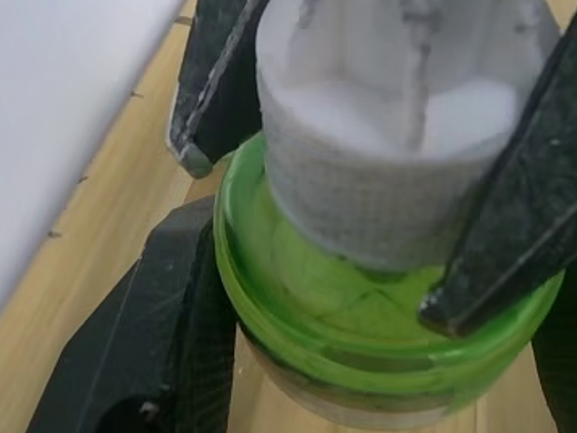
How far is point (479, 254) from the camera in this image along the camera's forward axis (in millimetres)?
57

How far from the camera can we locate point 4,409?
0.790 ft

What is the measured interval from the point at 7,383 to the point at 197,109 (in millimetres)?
214

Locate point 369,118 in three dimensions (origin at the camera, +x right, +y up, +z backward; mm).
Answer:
(7, 8, -53)

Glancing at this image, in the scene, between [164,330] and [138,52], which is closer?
[164,330]

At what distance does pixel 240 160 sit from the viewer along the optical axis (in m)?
0.071

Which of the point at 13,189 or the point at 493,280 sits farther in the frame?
the point at 13,189

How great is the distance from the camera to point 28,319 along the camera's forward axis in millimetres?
264

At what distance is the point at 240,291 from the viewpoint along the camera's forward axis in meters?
0.068

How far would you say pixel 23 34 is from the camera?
254 mm

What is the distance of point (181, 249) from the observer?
70 mm

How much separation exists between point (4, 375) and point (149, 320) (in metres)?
0.213

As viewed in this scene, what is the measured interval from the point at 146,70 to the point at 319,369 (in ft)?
1.049

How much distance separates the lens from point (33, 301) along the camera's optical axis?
0.883 ft

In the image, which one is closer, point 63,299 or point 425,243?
point 425,243

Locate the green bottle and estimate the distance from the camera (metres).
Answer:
(367, 320), 0.068 metres

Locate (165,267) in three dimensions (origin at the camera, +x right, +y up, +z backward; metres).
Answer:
(-0.013, -0.005, -0.069)

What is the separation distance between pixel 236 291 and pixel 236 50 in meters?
0.025
